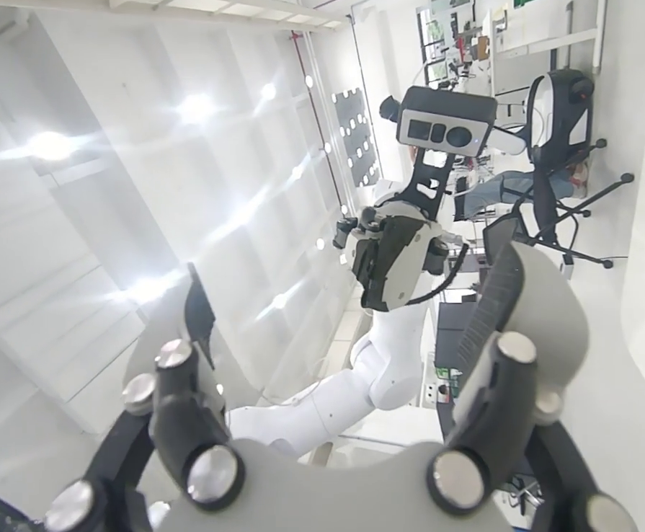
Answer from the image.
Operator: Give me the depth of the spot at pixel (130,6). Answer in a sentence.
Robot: The camera is separated from the spot at pixel (130,6) by 3.799 m.
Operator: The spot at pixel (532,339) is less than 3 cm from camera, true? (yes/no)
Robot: No
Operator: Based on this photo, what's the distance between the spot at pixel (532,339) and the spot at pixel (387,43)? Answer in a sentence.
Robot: The actual distance between the spot at pixel (532,339) and the spot at pixel (387,43) is close to 6.930 m.
